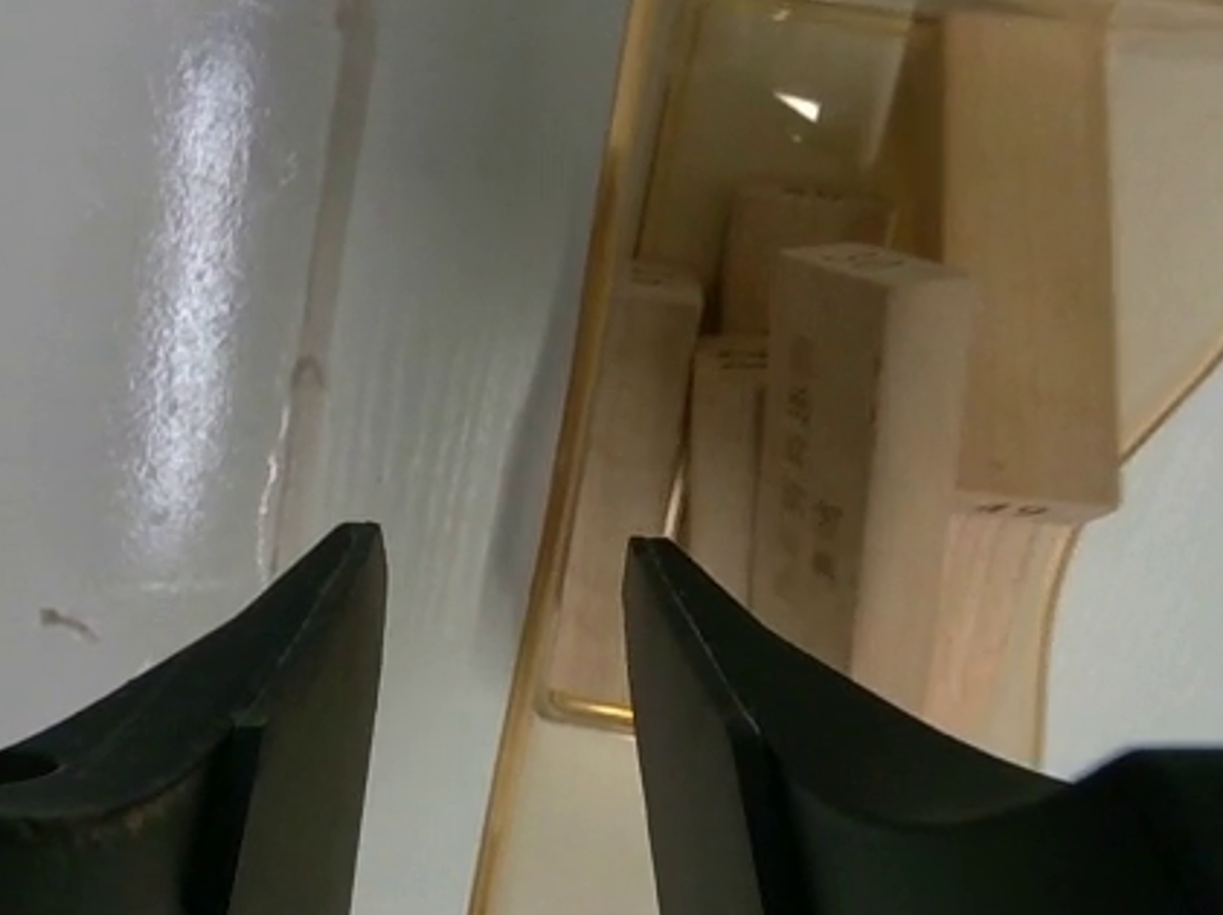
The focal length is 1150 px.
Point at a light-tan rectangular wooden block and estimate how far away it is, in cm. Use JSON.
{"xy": [1026, 225], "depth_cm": 16.1}
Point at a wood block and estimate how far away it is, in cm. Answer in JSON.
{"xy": [872, 326], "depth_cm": 13.8}
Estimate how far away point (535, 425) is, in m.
0.206
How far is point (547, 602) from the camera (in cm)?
21.4
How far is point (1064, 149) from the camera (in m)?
0.164
